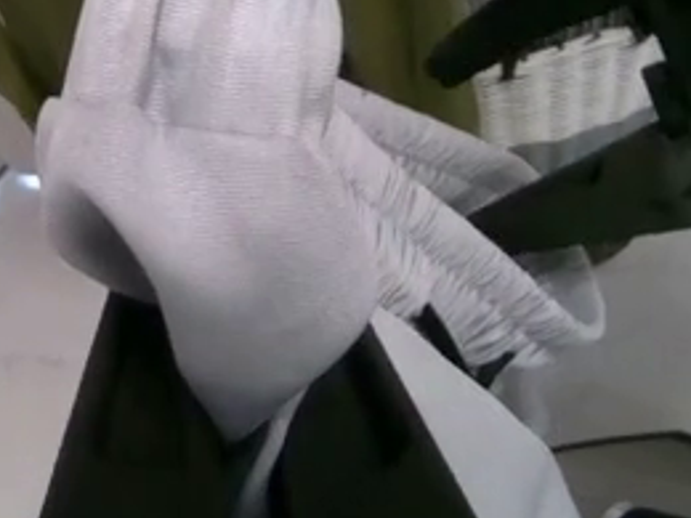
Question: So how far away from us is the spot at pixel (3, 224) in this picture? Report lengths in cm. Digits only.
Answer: 155.0

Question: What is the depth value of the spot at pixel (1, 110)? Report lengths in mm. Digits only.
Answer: 1404

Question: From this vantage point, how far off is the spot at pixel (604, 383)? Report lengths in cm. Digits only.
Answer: 127.5

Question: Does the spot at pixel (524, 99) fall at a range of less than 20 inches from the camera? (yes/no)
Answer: No

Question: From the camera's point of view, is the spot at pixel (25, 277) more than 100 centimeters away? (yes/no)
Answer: Yes

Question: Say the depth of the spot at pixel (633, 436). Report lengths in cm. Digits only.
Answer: 97.8

